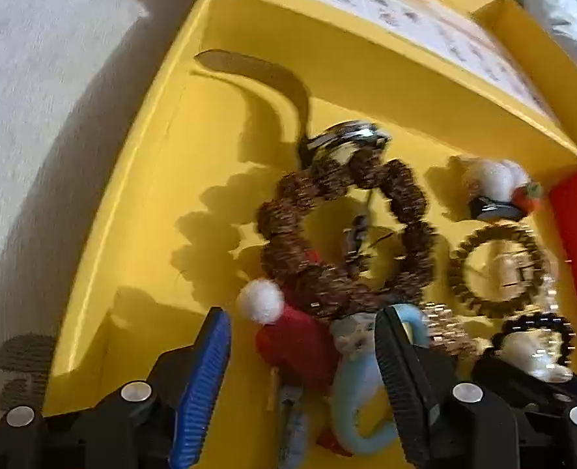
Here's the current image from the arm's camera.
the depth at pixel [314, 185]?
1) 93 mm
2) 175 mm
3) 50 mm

2

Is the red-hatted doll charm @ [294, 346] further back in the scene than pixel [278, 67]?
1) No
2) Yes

1

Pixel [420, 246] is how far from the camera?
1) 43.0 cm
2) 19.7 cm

2

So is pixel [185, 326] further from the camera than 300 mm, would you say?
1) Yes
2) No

2

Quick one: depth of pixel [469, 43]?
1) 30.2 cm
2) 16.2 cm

1

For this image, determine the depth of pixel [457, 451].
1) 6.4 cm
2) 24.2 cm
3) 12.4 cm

1

